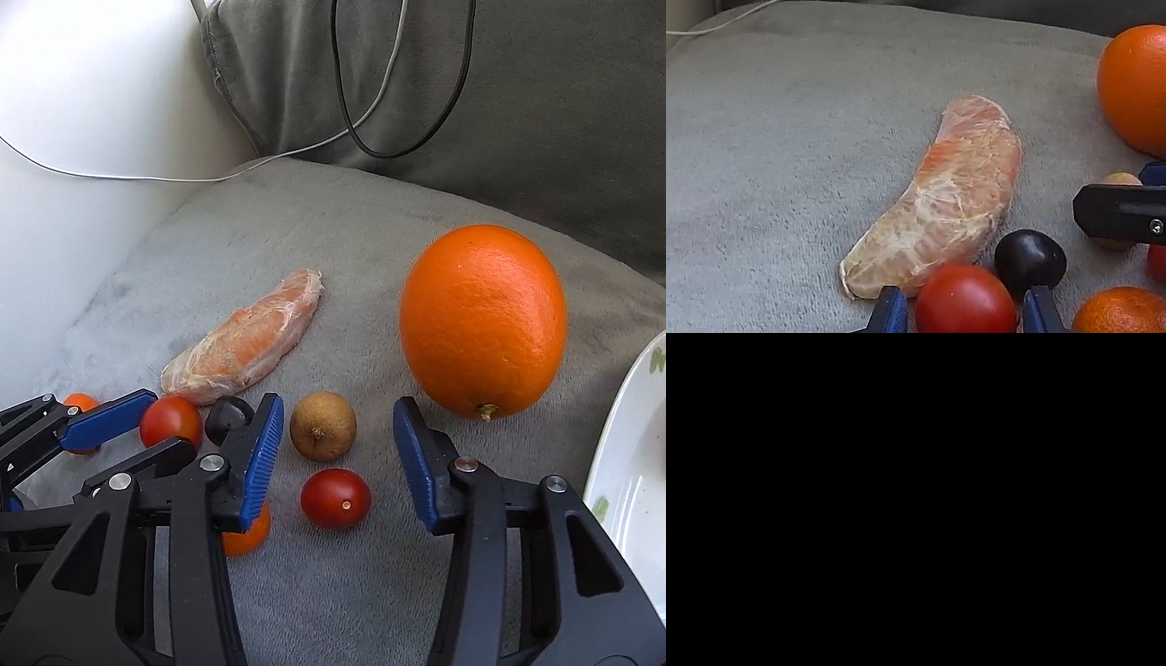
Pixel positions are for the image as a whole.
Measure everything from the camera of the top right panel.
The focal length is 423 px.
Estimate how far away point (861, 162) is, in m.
0.173
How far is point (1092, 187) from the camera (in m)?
0.138
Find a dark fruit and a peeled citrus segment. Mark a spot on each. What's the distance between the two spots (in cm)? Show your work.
Dark fruit: at (1031, 258), depth: about 13.6 cm
Peeled citrus segment: at (941, 199), depth: about 14.1 cm
Offset across the image: about 3.6 cm
Depth offset = 14.1 - 13.6 = 0.5 cm
Total distance = sqrt(offset across the image^2 + depth offset^2) = sqrt(3.6^2 + 0.5^2) = 3.6 cm
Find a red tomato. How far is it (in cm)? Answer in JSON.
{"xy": [966, 318], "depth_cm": 10.7}
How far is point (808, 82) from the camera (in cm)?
20.6
